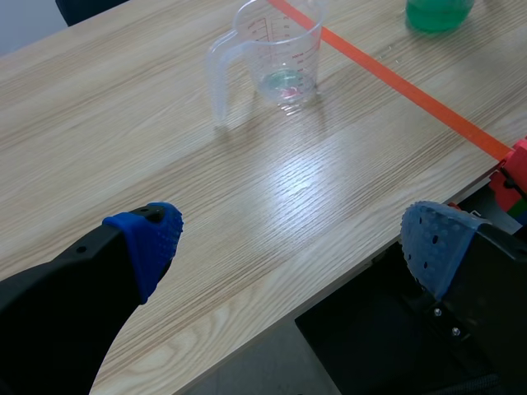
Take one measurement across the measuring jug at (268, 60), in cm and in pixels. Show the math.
Actual size ~ 11.4 cm
Edges: (207, 60), (317, 60)
Size in pixels = 317 - 207 = 110 px
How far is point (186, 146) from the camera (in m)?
0.362
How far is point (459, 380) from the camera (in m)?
0.397
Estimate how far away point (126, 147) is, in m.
0.374
